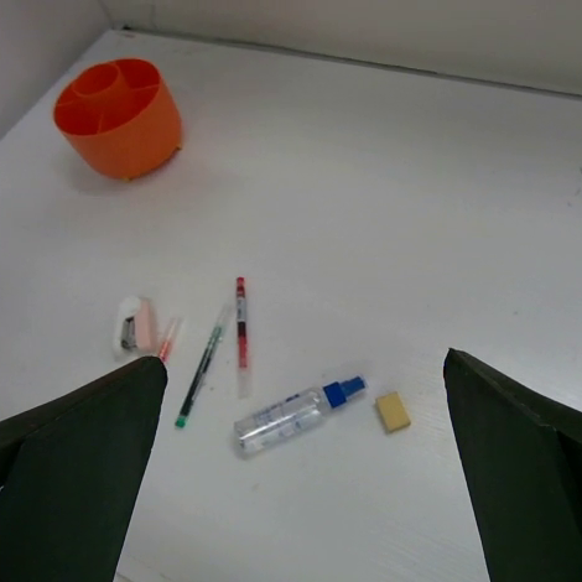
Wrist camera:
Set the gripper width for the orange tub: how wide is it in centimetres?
13.7 centimetres.
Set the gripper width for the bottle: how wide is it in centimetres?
3.4 centimetres.
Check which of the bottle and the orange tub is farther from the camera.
The orange tub.
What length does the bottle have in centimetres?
12.7 centimetres.
